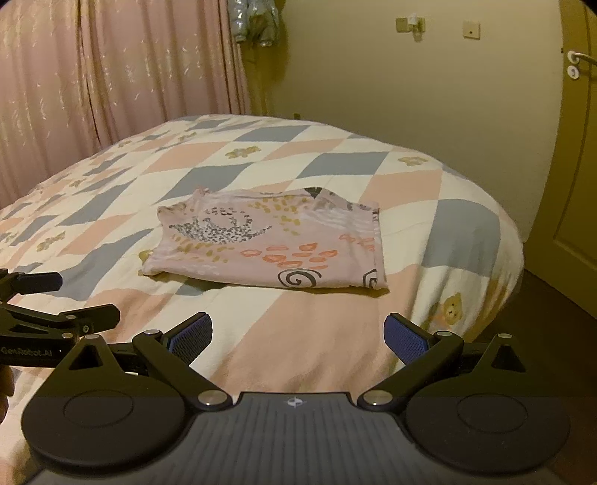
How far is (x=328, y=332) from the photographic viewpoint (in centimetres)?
22.8

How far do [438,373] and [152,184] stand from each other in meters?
0.603

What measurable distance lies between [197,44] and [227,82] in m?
0.396

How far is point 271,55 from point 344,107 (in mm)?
836

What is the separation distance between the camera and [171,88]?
1.552 meters

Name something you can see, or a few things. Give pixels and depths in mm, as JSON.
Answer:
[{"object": "garment", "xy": [268, 241], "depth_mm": 319}, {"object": "pink curtain", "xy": [112, 74], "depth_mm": 1226}]

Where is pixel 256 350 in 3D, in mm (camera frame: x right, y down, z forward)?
(-34, 78, 211)

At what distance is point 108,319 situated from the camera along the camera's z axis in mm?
160

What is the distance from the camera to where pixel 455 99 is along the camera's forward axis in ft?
3.503

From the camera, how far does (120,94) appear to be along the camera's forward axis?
1.343m

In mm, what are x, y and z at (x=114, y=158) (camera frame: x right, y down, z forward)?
(-783, -401, 939)

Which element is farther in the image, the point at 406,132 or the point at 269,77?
the point at 269,77

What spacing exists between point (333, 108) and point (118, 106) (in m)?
1.495

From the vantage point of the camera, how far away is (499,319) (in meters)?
0.832

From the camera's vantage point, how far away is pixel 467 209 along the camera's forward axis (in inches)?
13.61

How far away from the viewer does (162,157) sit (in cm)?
59.6

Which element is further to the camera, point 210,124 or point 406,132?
point 406,132

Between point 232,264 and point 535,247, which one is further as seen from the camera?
point 535,247
